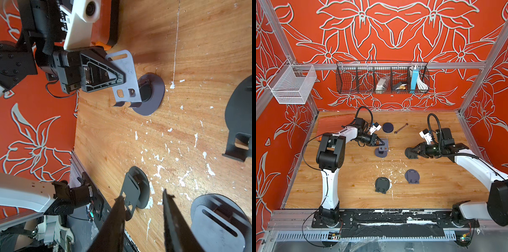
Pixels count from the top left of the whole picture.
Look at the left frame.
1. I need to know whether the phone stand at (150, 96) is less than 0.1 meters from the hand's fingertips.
No.
